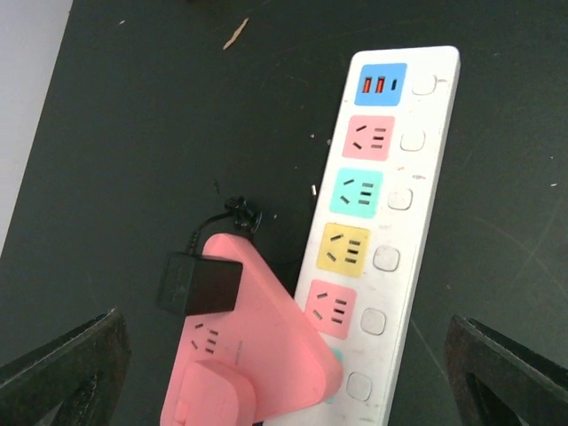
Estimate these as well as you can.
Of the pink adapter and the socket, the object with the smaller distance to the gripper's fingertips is the pink adapter.
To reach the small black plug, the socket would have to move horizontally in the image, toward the left.
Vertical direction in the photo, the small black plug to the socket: up.
